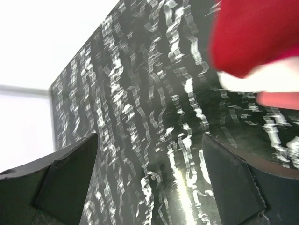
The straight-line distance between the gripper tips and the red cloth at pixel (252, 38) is 4.6 inches.
